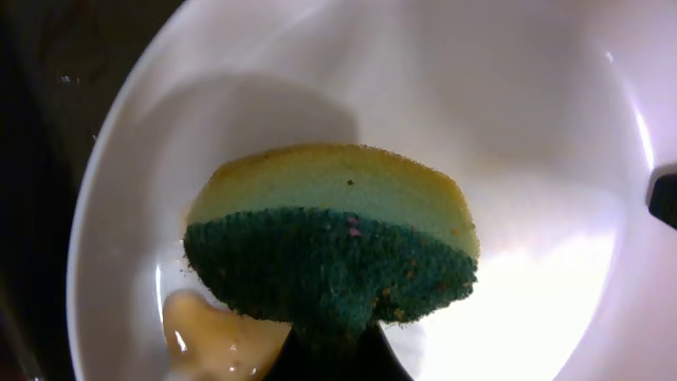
- Tell me if the spot at column 178, row 351 is farther away than the spot at column 373, row 240. Return a boolean.
- true
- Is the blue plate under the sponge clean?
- The plate under the sponge is white, not blue, and it has an orange-tan smear on it.
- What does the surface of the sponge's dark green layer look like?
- Rough, with small specks on it.
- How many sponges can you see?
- Just one.
